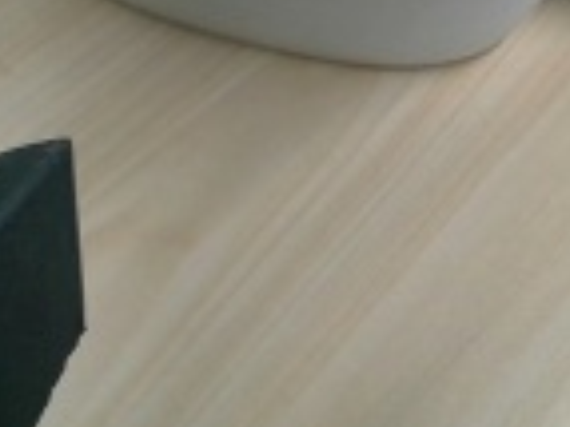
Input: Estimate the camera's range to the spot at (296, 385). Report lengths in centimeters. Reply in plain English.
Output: The camera sees the spot at (296, 385) at a depth of 22.2 cm.
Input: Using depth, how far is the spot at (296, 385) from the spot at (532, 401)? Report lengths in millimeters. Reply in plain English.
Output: The estimated distance from the spot at (532, 401) to the spot at (296, 385) is 60 mm.
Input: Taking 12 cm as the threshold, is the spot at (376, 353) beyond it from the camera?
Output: Yep
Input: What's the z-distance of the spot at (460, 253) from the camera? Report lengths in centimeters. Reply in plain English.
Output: The spot at (460, 253) has a depth from the camera of 24.0 cm.
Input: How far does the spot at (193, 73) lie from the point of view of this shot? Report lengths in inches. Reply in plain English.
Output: The camera sees the spot at (193, 73) at a depth of 10.4 in.
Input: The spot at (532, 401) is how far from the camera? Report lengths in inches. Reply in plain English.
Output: The spot at (532, 401) appears at a camera distance of 8.7 in.
